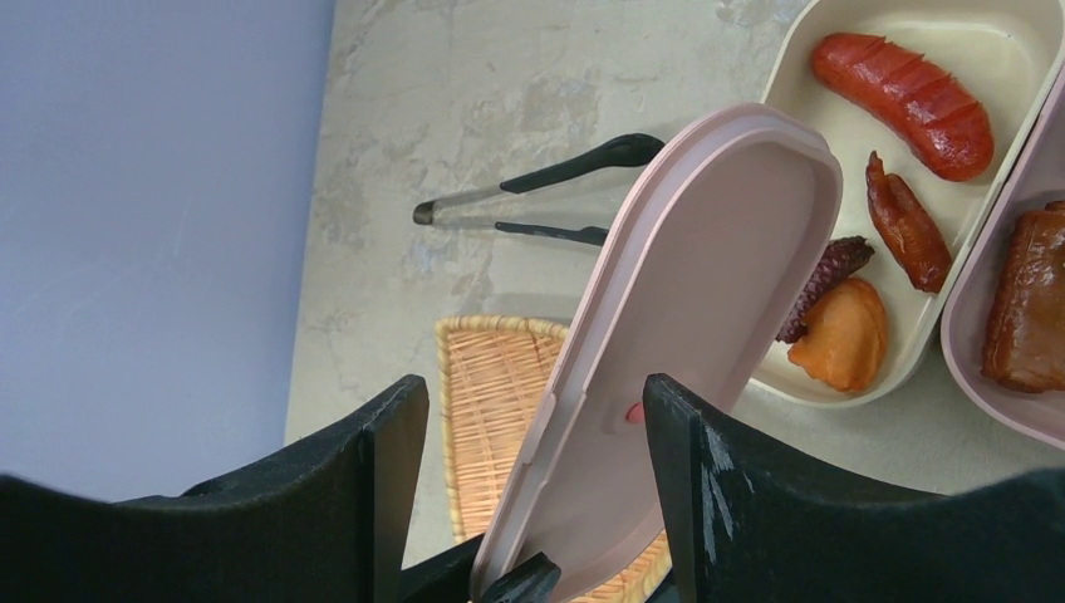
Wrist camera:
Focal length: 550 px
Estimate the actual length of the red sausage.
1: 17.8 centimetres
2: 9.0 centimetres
2
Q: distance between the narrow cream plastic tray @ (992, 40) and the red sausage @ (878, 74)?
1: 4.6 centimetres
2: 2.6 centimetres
1
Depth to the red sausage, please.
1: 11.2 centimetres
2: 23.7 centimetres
2
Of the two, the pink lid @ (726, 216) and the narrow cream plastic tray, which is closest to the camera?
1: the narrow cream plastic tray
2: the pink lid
2
